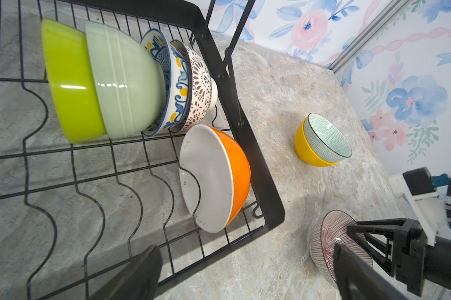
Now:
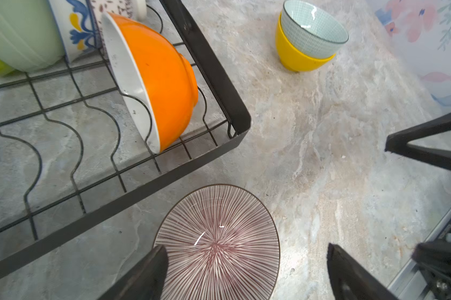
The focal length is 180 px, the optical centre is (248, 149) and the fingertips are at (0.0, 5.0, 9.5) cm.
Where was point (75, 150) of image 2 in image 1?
[127, 210]
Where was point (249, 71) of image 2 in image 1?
[272, 156]
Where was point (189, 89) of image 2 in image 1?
[248, 187]
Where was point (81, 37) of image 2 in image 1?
[169, 124]
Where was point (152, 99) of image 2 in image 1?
[234, 205]
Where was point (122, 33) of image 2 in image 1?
[225, 148]
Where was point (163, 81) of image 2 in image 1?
[241, 188]
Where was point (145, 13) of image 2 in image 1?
[211, 108]
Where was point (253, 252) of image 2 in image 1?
out of view
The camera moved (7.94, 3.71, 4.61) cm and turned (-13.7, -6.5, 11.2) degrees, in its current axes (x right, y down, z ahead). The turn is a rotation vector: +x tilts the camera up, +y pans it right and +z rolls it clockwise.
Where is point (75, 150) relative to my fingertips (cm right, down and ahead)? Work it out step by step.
In image 1: (127, 210)
Lens distortion: small
With the camera's turn undone = (127, 210) rotated by (13.7, 6.5, -11.2) degrees = (169, 180)
Shift in x = 169 - 75 = 94 px
Pixels from centre = 169 - 248 = -79 px
Depth = (focal length × move right - pixels from centre × move ahead) / shift = (180 × 7.94 - (-79) × 4.61) / 94 = (1429.2 - (-364.19)) / 94 = 1793.39 / 94 = 19.1 cm
Right of the camera = (x - centre x) × depth / focal length = (75 - 248) × 19.1 / 180 = -18.4 cm
Down from the camera = (y - centre y) × depth / focal length = (150 - 149) × 19.1 / 180 = 0.1 cm
Offset = (right, down, depth) - fingertips = (-18.4, 0.1, 19.1) - (0.0, 5.0, 9.5) = (-18.4, -4.9, 9.6) cm
Between the fingers? no
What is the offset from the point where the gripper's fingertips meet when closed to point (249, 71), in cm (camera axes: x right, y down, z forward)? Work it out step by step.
In image 1: (272, 156)
Lens distortion: small
With the camera's turn undone = (272, 156) rotated by (13.7, 6.5, -11.2) degrees = (291, 105)
Shift in x = 291 - 249 = 42 px
Pixels from centre = 291 - 248 = 43 px
Depth = (focal length × move right - pixels from centre × move ahead) / shift = (180 × 7.94 - 43 × 4.61) / 42 = (1429.2 - 198.23) / 42 = 1230.97 / 42 = 29.3 cm
Right of the camera ≈ 0.1 cm
Down from the camera ≈ -11.9 cm
Offset = (right, down, depth) - fingertips = (0.1, -11.9, 29.3) - (0.0, 5.0, 9.5) = (0.1, -16.9, 19.8) cm
Between the fingers? no
